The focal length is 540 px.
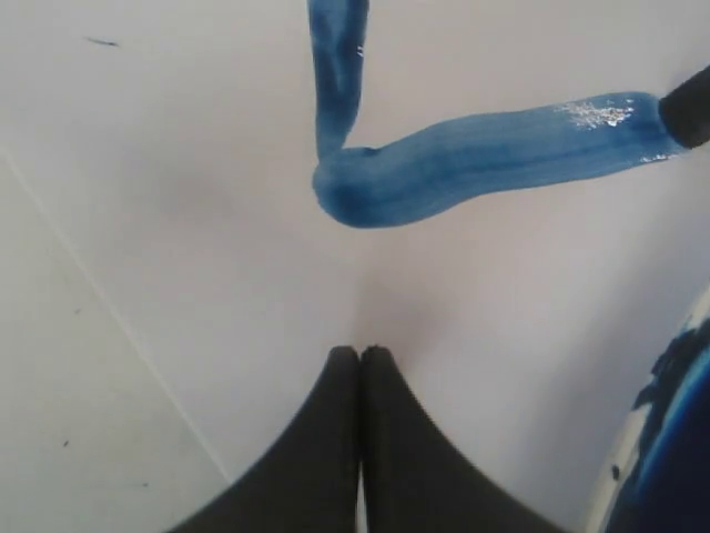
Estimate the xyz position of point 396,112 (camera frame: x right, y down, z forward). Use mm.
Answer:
(12, -36, 152)

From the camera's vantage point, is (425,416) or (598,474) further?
(598,474)

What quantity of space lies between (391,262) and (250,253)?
0.035 meters

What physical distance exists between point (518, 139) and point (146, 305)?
111 millimetres

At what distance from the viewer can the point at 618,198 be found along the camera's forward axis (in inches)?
6.39

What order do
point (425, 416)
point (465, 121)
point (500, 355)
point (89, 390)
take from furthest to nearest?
point (465, 121), point (500, 355), point (89, 390), point (425, 416)

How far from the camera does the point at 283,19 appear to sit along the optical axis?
0.495 ft

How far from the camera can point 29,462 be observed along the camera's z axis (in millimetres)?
108

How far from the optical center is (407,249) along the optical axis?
14.0 cm

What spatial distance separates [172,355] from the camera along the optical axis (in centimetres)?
11.9

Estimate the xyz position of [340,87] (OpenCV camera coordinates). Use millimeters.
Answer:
(-3, -42, 150)

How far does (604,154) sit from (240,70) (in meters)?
0.109

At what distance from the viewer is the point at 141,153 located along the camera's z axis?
5.14 inches

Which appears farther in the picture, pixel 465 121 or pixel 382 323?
pixel 465 121

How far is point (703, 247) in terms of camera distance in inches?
6.44

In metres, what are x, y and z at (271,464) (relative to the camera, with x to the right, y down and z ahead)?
(-0.011, 0.030, 0.073)

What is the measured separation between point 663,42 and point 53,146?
0.630 ft

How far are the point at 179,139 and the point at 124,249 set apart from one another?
0.098ft

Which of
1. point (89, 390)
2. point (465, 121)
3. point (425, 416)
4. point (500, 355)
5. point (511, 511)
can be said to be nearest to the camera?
point (511, 511)

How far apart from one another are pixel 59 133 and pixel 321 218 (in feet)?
0.208

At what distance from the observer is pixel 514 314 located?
14.1 cm

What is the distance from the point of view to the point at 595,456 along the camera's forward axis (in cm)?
13.3

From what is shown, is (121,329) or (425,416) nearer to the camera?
(425,416)
